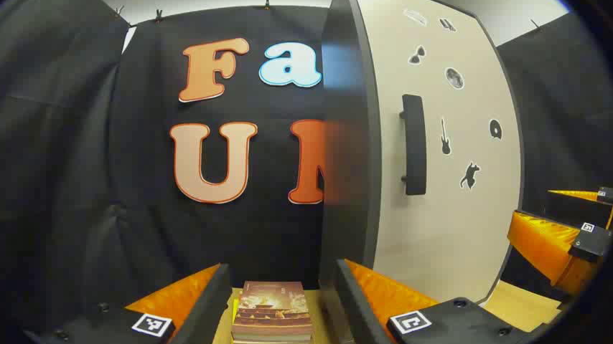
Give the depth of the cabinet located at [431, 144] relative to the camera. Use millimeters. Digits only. 314
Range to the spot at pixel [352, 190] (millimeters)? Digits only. 406
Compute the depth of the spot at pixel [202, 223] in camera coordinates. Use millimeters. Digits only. 740
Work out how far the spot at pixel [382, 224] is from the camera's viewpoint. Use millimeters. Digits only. 311
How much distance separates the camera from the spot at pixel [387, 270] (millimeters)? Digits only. 313
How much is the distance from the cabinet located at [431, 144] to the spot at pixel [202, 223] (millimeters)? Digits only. 749
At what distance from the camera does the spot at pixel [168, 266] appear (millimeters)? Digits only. 734
